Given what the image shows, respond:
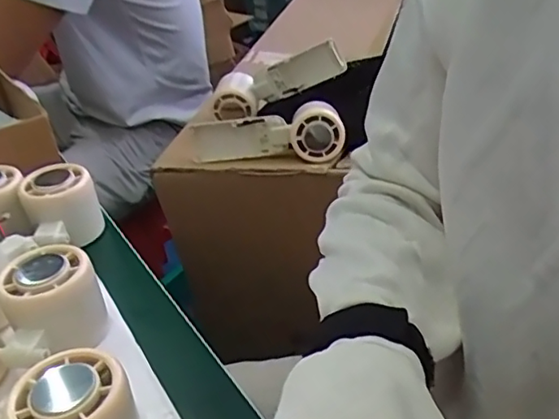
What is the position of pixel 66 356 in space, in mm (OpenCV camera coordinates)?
(-108, 74, 294)

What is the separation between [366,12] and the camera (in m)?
1.142

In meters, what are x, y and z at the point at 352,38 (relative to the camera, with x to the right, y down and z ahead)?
(0.145, -0.341, 1.133)

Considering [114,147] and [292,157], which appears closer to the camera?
[292,157]

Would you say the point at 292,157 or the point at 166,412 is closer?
the point at 166,412

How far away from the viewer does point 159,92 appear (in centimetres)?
99.1

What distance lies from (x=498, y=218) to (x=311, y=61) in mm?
431

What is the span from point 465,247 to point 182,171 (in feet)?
1.322

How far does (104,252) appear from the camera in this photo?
1.577ft

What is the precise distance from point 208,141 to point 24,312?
1.040ft

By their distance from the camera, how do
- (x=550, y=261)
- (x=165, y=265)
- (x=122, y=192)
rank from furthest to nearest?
(x=165, y=265) > (x=122, y=192) > (x=550, y=261)

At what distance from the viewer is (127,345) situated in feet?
1.231

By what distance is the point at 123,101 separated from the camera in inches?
39.80

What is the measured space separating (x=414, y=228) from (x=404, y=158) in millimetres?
45

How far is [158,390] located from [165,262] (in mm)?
1212

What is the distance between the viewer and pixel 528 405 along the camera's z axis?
299mm

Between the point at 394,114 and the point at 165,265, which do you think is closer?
the point at 394,114

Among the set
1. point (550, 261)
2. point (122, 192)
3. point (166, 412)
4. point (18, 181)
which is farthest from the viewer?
point (122, 192)

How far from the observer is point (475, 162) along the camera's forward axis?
0.260 meters

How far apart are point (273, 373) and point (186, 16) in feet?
2.120

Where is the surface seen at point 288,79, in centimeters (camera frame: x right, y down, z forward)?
(1.0, -15.1, 66.5)

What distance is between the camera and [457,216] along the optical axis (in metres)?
0.277

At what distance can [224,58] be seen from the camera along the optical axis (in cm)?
156.3
